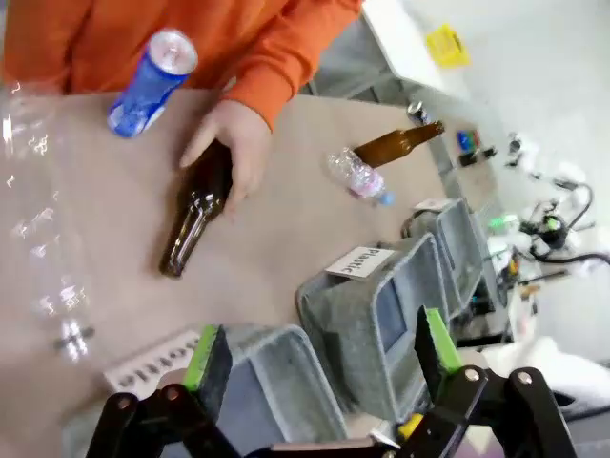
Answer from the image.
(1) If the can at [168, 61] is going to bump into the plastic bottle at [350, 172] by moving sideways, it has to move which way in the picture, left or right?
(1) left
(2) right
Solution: 2
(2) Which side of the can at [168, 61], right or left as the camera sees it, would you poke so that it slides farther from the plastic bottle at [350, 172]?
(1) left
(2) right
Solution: 2
